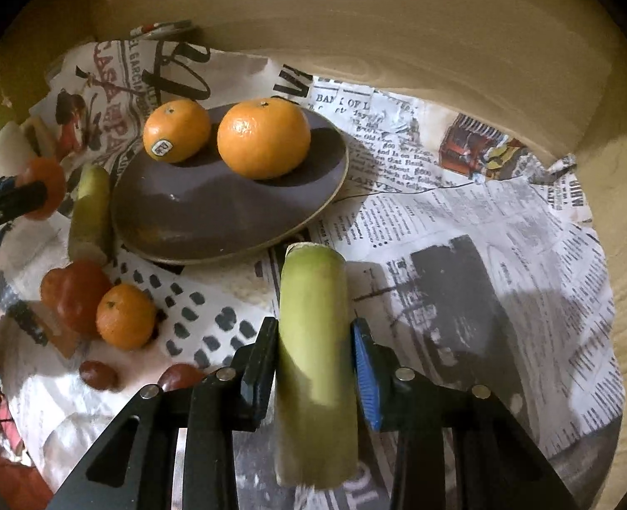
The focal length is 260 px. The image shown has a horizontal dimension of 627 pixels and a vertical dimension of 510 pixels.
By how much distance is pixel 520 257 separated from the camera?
0.16m

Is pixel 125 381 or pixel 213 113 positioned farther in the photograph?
pixel 213 113

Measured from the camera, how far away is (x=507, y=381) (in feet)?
0.36

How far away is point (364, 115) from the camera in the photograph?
25.2cm

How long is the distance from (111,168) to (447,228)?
0.33 metres

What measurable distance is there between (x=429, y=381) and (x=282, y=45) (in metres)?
0.33

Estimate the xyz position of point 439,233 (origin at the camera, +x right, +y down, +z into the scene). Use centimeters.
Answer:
(8.7, -1.5, 16.4)

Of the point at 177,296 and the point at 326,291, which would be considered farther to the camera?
the point at 177,296

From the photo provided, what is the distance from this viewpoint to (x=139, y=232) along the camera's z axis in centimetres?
14.8

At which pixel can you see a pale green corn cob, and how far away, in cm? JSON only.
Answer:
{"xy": [314, 333], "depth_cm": 9.6}

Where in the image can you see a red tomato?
[74,294]

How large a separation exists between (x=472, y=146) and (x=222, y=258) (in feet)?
0.89

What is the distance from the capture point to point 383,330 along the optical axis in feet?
0.44

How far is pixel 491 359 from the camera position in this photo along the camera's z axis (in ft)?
0.39

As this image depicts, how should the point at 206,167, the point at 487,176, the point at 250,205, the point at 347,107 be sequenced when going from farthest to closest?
the point at 347,107
the point at 487,176
the point at 206,167
the point at 250,205

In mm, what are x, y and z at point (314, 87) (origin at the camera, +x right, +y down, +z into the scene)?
(1, -196, 257)

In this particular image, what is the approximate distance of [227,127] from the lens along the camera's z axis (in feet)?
0.49

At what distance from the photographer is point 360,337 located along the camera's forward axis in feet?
0.32

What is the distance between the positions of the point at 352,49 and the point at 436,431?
12.22 inches

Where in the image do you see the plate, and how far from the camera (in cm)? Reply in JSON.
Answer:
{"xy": [220, 213], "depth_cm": 16.6}
